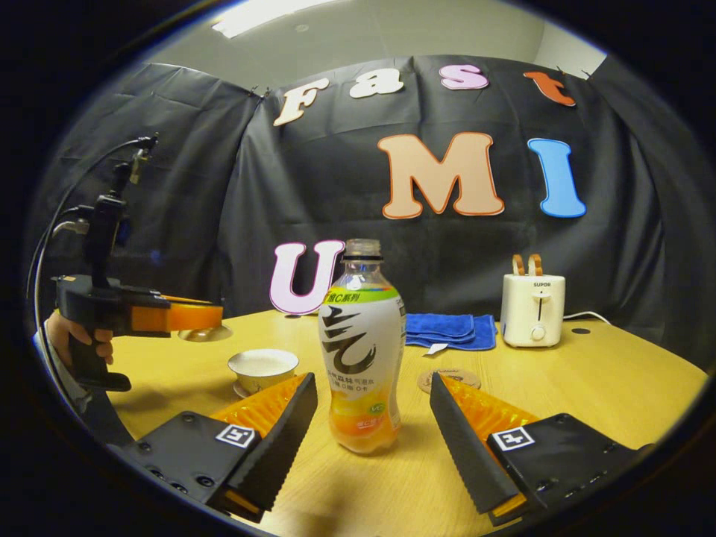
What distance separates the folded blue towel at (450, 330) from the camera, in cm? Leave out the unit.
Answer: 51.5
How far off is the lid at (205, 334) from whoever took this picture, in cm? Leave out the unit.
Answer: 21.8
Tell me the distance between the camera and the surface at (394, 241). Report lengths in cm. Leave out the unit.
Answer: 74.3
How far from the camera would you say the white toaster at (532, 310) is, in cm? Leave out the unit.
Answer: 36.5
